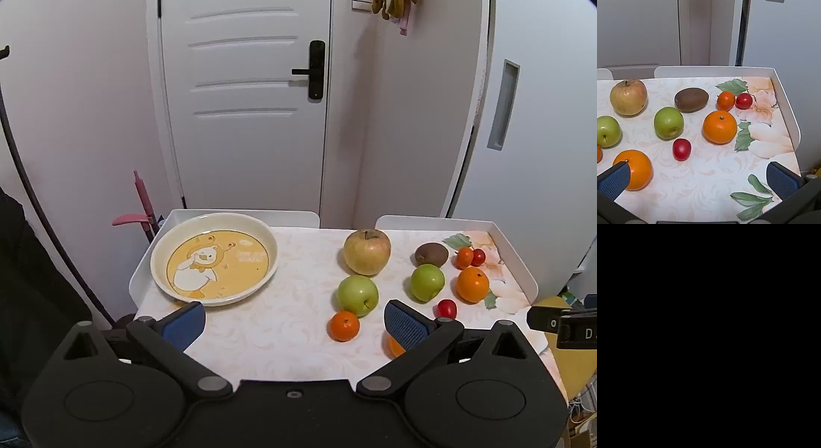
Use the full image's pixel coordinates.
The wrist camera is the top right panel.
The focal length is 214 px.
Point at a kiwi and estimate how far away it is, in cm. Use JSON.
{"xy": [691, 100], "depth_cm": 40.0}
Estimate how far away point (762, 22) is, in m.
0.459
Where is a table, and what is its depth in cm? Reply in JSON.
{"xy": [694, 189], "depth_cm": 30.8}
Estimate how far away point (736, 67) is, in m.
0.464
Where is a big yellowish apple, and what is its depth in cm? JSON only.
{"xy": [629, 97], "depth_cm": 37.2}
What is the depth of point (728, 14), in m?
0.521
